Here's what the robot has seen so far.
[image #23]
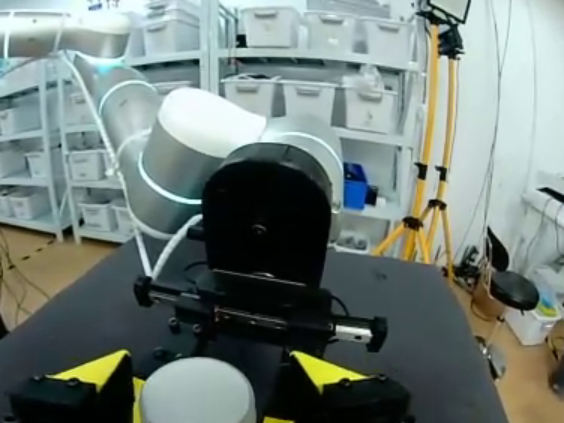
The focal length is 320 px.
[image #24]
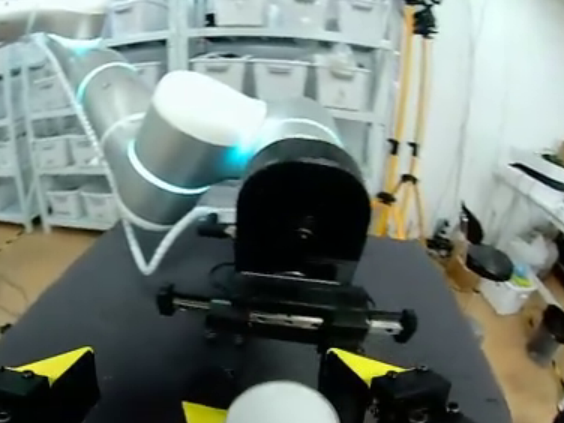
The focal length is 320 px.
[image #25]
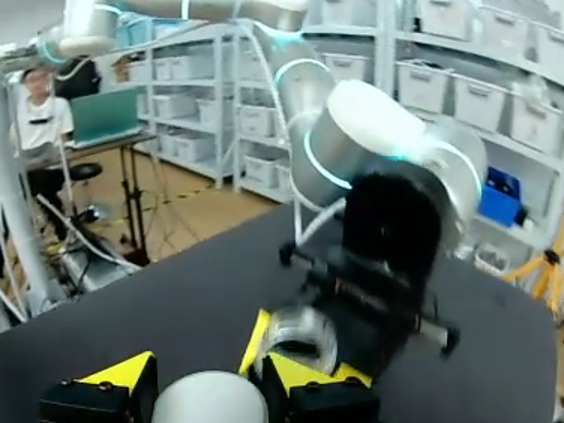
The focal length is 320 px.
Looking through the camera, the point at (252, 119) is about 229cm away.
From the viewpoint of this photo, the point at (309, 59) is 49cm away.
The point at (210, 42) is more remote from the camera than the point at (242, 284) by 206cm.
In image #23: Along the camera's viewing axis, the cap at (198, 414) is 7cm out.
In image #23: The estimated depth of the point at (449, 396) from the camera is 30cm.
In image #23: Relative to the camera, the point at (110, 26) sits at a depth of 44cm.
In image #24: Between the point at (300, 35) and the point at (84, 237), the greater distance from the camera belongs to the point at (84, 237).
